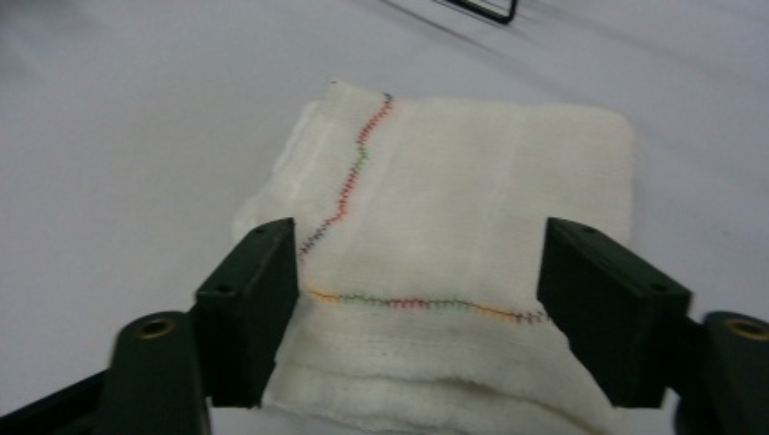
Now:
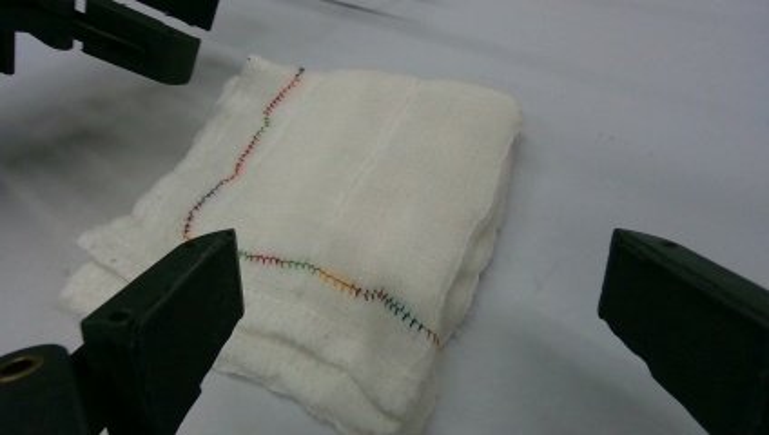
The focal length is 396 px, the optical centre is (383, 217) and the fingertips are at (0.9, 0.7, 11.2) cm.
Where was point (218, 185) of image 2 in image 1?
[325, 225]
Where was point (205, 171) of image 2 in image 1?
[304, 205]
